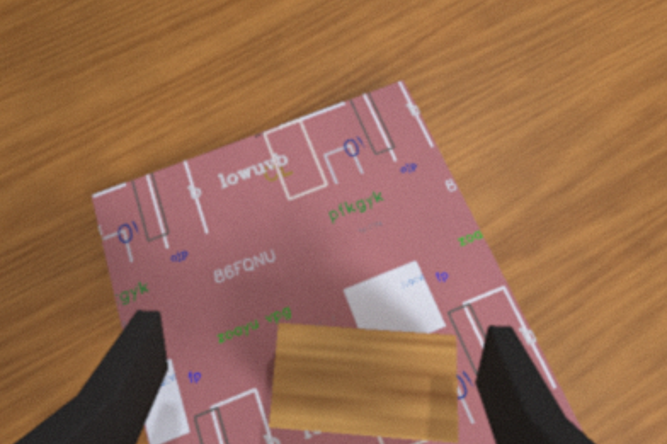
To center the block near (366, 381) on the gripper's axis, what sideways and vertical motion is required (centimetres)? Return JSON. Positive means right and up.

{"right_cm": 1.3, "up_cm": -3.1}

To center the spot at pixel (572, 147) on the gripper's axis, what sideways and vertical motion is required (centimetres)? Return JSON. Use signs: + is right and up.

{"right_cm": 11.8, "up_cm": 0.8}

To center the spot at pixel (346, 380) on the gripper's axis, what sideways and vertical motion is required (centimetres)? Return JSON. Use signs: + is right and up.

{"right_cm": 0.7, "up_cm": -3.1}

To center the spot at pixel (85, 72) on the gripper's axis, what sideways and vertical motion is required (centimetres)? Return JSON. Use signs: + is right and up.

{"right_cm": -13.4, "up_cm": 3.5}

